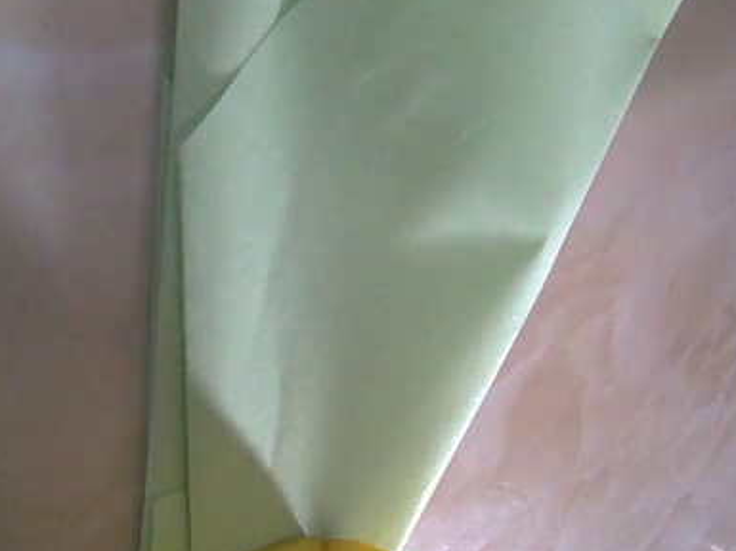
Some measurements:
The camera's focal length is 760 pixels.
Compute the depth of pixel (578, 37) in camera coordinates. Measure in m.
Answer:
0.097
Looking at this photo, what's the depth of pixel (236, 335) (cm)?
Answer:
7.6
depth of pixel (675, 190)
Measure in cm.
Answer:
12.8
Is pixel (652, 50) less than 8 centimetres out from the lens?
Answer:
no
